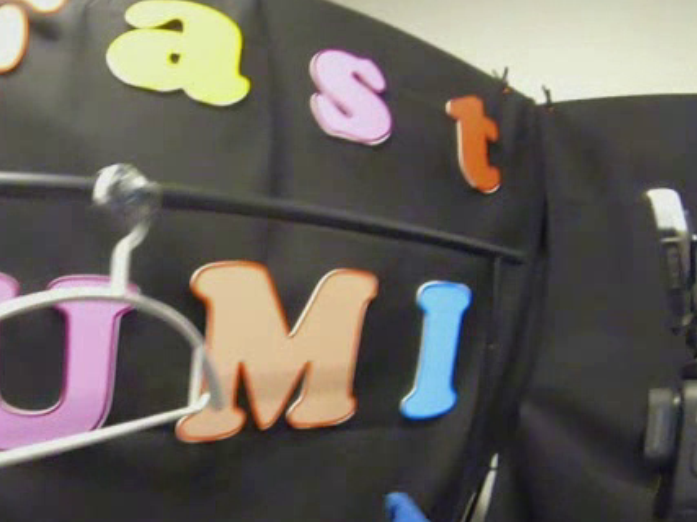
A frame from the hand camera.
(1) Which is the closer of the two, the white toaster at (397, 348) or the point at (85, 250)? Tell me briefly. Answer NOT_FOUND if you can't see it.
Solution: NOT_FOUND
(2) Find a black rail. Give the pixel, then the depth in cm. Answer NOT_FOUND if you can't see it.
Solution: (46, 185), 26.5 centimeters
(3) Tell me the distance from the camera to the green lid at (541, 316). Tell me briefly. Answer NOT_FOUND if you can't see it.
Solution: NOT_FOUND
